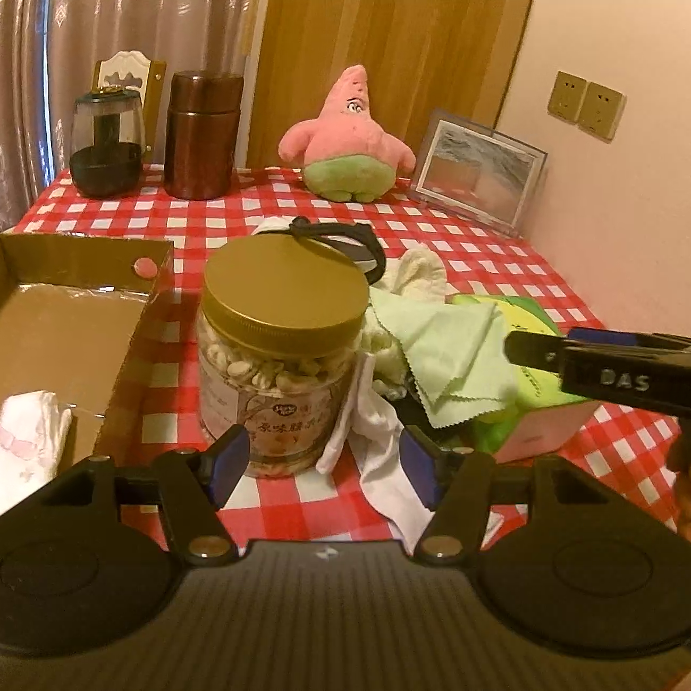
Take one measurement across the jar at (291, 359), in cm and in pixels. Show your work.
Real size ~ 8.8 cm
Endpoints: (197, 338), (350, 373)
Apparent size = sqrt((350 - 197)**2 + (373 - 338)**2) = 157 px
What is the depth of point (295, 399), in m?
0.211
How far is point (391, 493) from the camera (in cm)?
25.2
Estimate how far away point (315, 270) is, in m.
0.221
